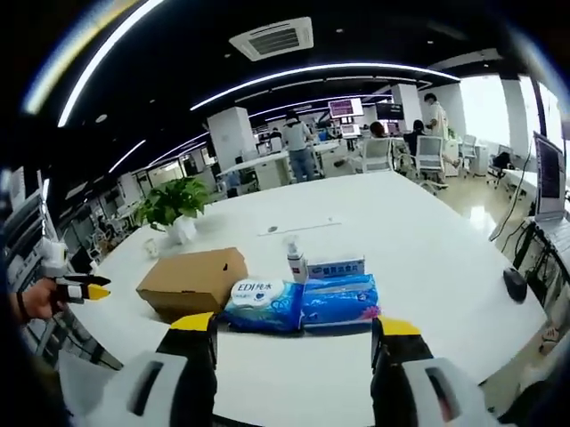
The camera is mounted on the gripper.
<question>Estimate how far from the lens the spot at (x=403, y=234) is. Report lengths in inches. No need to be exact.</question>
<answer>18 in</answer>
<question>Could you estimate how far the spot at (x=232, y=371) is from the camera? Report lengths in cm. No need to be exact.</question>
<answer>24 cm</answer>
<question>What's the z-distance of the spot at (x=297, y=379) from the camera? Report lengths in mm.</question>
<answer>218 mm</answer>
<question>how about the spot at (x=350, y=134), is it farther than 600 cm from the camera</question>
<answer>Nope</answer>
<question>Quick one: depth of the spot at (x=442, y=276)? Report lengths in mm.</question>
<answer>302 mm</answer>
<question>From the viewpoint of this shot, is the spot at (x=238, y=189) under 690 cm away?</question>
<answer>Yep</answer>
